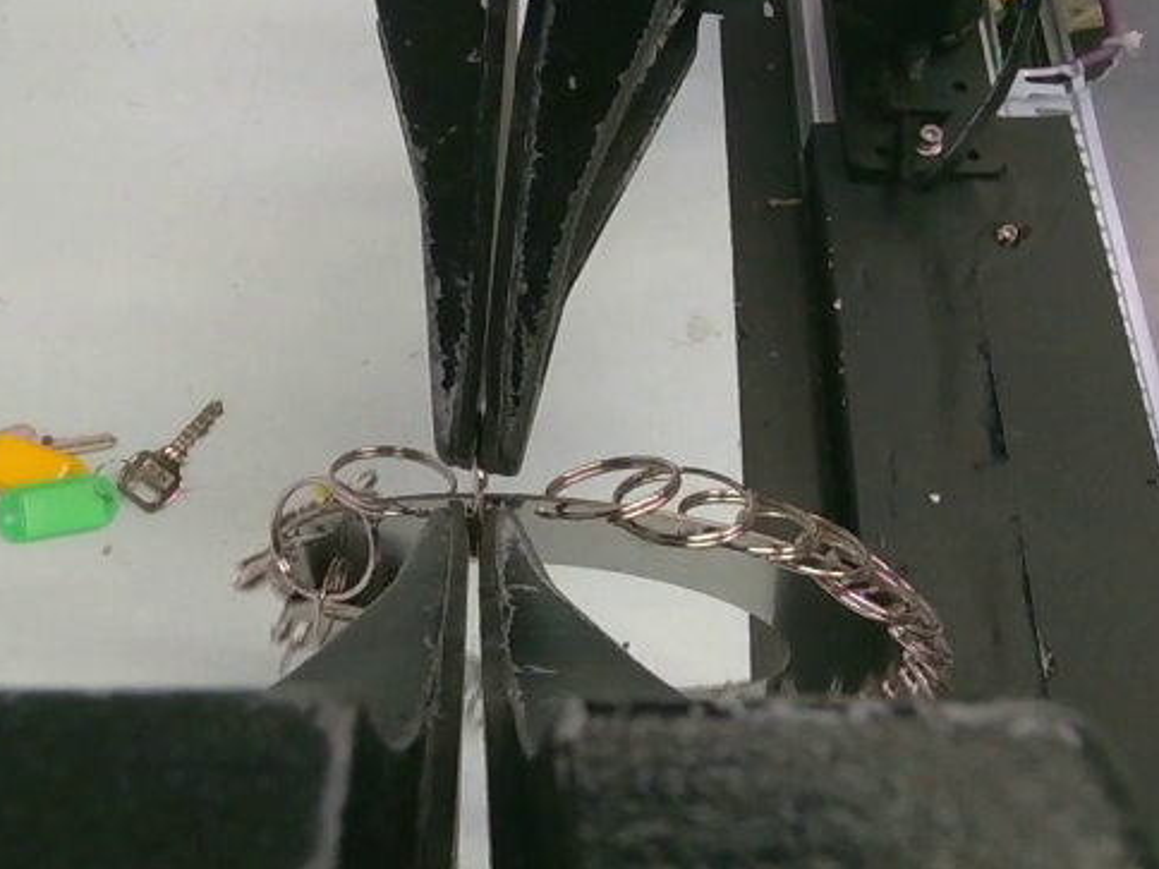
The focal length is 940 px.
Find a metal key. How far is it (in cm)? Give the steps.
Pixel: (154, 472)
Edge pixels: (131, 498), (222, 407)
Span in the image = √((222 − 131)² + (498 − 407)²) = 129 px
Real span ≈ 5.2 cm
Depth = focal length × real span ÷ span in the image = 940 × 5.2 ÷ 129 = 37.9 cm
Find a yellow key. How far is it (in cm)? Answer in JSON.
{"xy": [10, 460], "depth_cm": 37.5}
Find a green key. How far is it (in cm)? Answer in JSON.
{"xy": [32, 513], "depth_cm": 37.0}
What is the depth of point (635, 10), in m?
0.101
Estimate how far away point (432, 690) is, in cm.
8.0
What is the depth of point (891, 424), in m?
0.376
